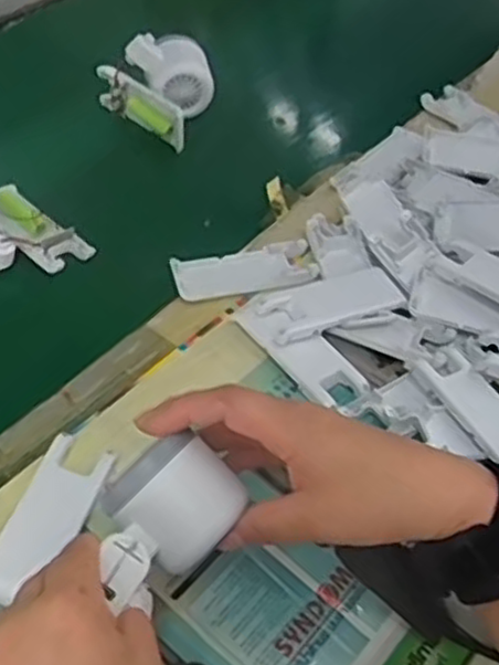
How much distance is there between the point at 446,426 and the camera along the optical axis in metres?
0.489

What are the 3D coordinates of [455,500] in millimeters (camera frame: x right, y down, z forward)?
(94, 77, 356)

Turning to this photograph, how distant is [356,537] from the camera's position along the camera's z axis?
1.174 feet

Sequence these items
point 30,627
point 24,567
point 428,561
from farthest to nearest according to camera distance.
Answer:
point 24,567 → point 428,561 → point 30,627

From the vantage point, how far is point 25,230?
0.596 metres

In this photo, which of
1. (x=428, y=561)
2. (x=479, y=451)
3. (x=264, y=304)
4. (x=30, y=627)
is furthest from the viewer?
(x=264, y=304)

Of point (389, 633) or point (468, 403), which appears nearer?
point (389, 633)

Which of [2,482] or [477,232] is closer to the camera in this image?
[2,482]

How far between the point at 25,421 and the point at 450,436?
268 millimetres

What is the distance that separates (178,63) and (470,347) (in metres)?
0.362

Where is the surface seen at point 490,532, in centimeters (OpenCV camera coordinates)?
(11.0, 9.2, 35.5)

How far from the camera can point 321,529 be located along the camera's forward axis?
1.175 ft

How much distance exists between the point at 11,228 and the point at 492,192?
375mm

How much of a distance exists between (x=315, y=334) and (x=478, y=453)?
0.427 feet

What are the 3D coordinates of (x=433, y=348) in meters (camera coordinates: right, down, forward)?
(0.128, 0.011, 0.542)

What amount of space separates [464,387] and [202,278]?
7.81 inches

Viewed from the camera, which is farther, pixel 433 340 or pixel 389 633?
pixel 433 340

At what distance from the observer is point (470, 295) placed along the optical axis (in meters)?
0.545

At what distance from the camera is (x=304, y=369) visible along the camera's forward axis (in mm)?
514

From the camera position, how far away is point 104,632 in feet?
0.933

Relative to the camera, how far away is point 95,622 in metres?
0.284

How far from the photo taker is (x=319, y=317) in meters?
0.526

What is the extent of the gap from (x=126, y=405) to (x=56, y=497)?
0.077 meters
